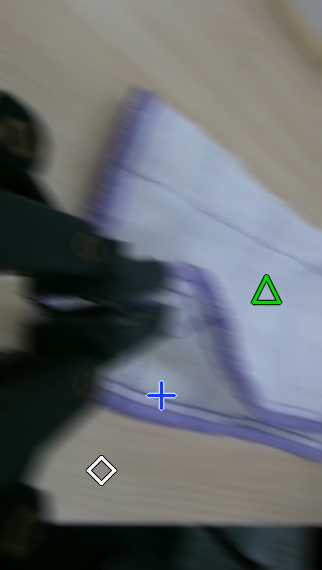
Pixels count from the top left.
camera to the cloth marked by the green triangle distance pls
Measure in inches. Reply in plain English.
About 7.5 inches from the camera.

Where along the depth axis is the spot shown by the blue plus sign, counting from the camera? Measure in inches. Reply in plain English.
Roughly 5.8 inches from the viewpoint.

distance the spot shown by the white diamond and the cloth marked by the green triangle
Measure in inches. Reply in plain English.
Around 4.8 inches, point to point.

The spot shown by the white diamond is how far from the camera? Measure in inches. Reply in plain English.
Maybe 5.5 inches.

